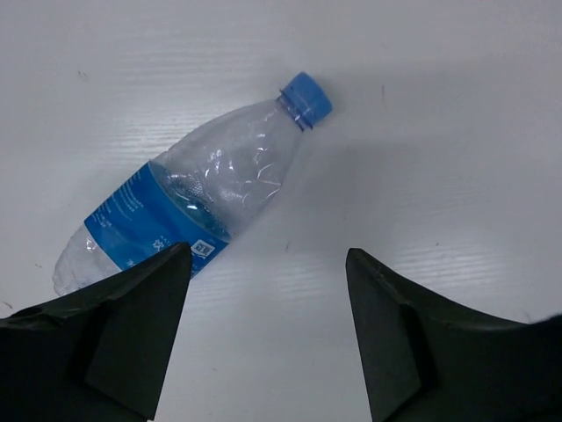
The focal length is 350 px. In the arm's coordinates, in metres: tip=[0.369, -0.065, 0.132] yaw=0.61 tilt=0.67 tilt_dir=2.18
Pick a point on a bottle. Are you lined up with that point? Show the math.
Bottle: pixel (204, 189)
Spot straight below the gripper: (273, 202)
Error right in the picture: about -0.045 m
Error up in the picture: about 0.016 m
Picture right, in the arm's axes = (cos(yaw), sin(yaw)) = (cos(0.61), sin(0.61)) = (0.820, 0.573)
Picture up, in the arm's axes = (-sin(yaw), cos(yaw)) = (-0.573, 0.820)
Move = error right * picture right + error up * picture up = -0.045 * (0.820, 0.573) + 0.016 * (-0.573, 0.820) = (-0.046, -0.013) m
New position = tip + move = (0.369, -0.065) + (-0.046, -0.013) = (0.323, -0.078) m
Length of the move = sqrt((-0.046)^2 + (-0.013)^2) = 0.048 m
Lined up (within 0.02 m)? 0.048 >= 0.02, so no
